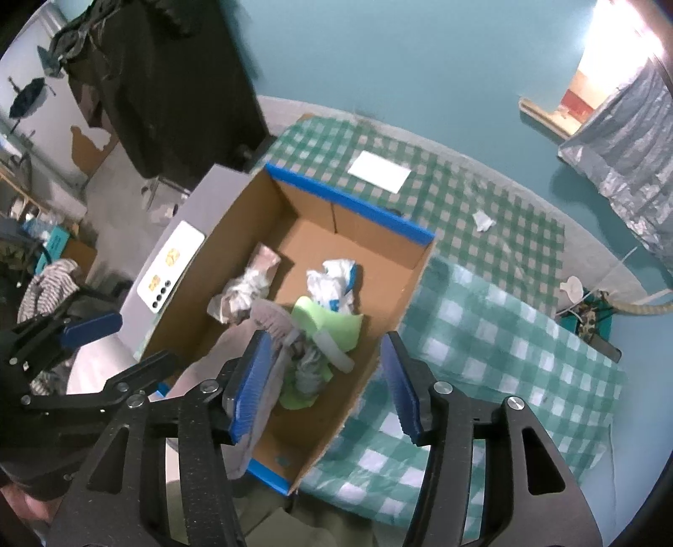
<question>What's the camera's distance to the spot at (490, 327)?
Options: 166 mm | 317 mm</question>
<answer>317 mm</answer>
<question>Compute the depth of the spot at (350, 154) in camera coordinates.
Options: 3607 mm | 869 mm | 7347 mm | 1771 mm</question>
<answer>869 mm</answer>
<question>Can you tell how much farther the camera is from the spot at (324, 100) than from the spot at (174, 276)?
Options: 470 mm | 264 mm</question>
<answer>470 mm</answer>
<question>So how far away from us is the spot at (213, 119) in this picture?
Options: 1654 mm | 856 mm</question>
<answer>856 mm</answer>
